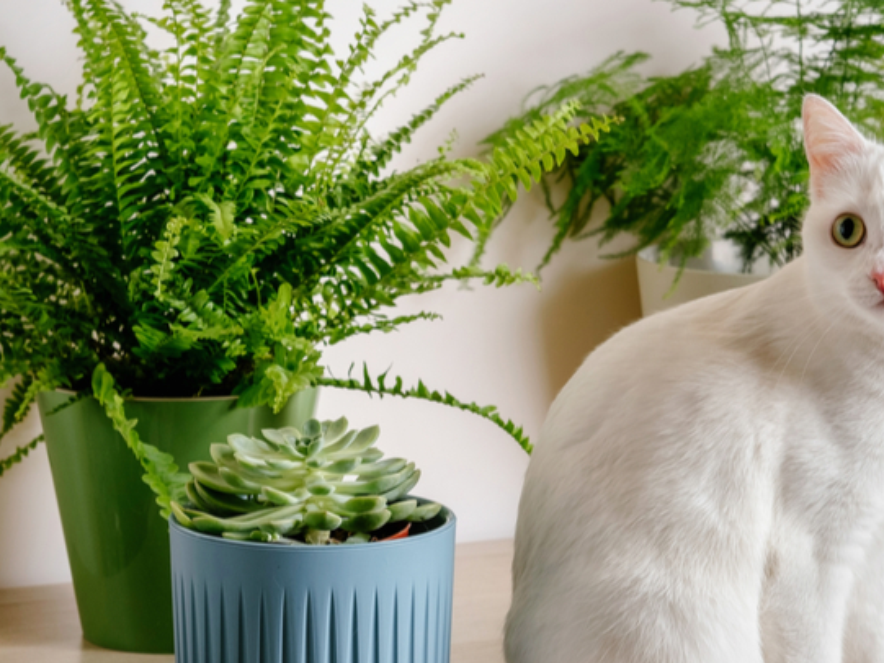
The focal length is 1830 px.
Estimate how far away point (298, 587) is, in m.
0.832
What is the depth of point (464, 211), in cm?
102.7
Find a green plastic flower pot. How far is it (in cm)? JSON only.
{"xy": [129, 505], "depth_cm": 106.4}
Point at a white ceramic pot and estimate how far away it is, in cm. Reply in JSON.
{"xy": [693, 276], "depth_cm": 126.2}
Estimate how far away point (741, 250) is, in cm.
126.5
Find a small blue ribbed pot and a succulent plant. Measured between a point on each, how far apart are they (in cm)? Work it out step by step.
Small blue ribbed pot: at (312, 660), depth ≈ 84.0 cm
Succulent plant: at (301, 485), depth ≈ 86.5 cm
Gap in the image plane ≈ 7.9 cm
Depth gap = 86.5 - 84.0 = 2.5 cm
Straight-line distance = sqrt(gap in the image plane^2 + depth gap^2) = sqrt(7.9^2 + 2.5^2) = 8.3 cm
